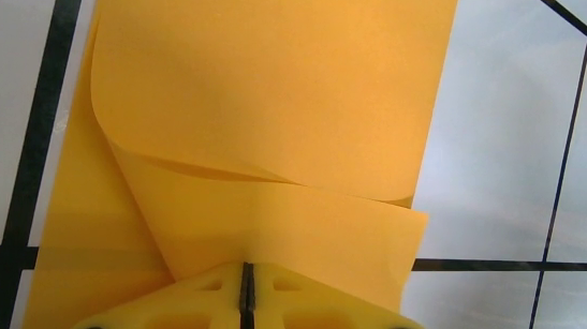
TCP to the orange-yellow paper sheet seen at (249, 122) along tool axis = 13 mm.
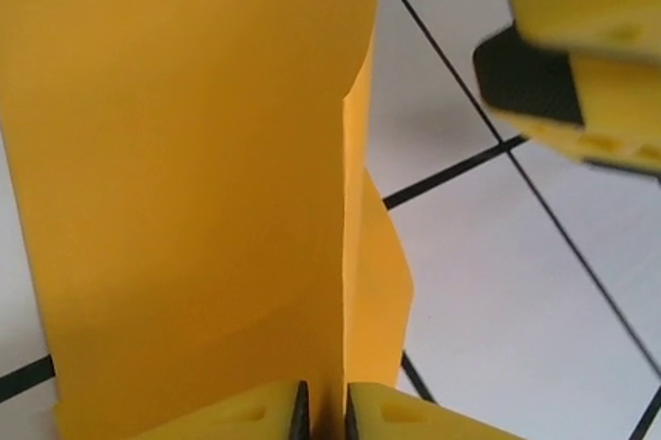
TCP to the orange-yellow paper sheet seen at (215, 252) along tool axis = 46 mm.
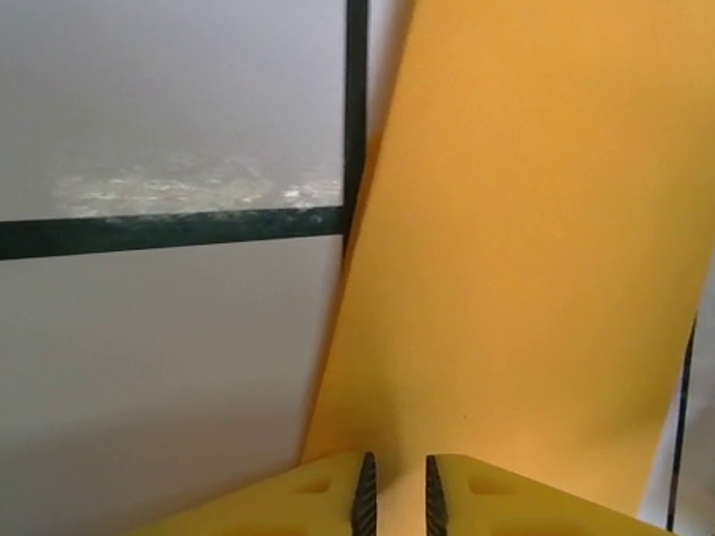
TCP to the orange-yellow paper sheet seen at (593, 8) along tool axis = 50 mm.
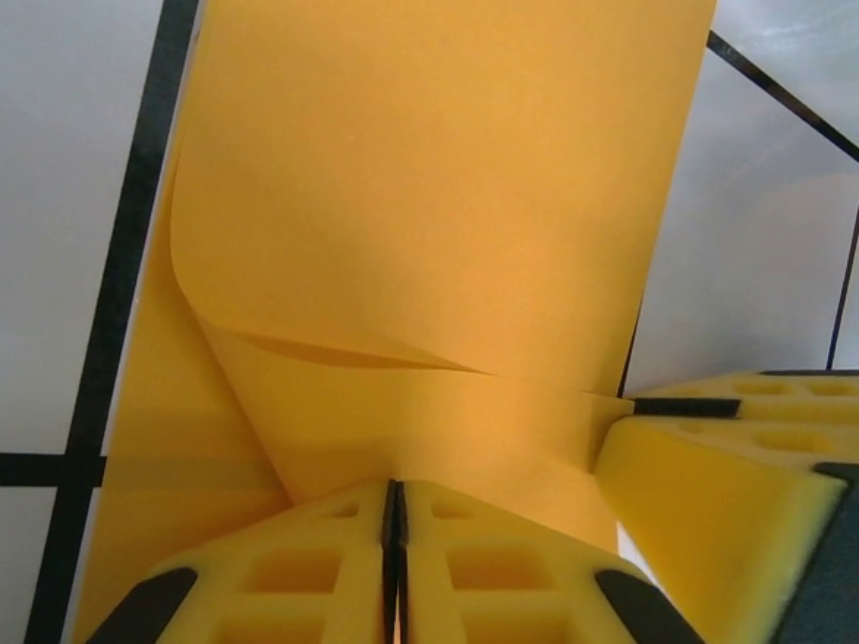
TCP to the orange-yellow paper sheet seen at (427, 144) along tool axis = 23 mm.
